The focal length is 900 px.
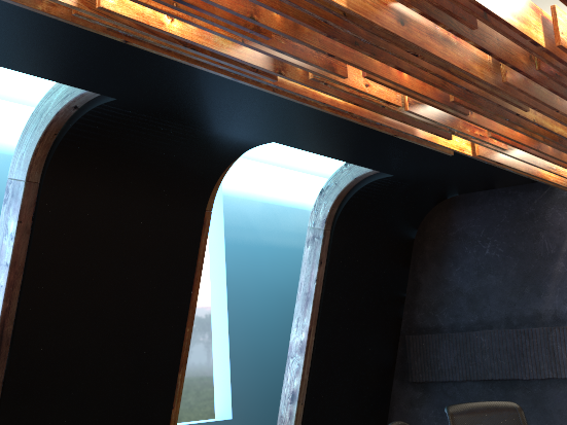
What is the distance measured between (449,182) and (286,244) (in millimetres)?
2035

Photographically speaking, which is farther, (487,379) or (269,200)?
(269,200)

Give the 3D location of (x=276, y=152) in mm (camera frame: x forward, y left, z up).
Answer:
(9003, 75, 600)

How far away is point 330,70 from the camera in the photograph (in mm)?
4416

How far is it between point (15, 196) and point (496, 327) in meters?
5.10

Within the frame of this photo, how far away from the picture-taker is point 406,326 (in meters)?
9.28

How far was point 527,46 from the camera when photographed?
4276mm

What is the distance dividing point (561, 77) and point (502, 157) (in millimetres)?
2082

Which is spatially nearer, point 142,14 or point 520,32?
point 142,14

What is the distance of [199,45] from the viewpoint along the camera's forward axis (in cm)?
394

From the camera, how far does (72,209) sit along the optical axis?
5.60 m

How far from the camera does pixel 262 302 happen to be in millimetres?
9103

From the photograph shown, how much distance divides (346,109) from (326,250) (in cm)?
300

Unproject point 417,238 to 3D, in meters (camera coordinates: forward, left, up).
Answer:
(9.31, -1.35, -0.25)

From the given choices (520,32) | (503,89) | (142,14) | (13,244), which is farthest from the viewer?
(13,244)

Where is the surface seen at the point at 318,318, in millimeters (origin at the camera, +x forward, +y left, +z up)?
(8067, -299, -918)

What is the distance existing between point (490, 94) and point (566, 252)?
3.83m

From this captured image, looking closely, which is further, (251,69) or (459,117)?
(459,117)

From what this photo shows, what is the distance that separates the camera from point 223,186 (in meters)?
8.84

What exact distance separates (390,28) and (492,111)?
1.65 metres

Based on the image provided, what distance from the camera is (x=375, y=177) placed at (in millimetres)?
7873

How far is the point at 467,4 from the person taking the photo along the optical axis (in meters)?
3.73

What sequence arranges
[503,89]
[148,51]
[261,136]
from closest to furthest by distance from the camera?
[148,51] < [503,89] < [261,136]
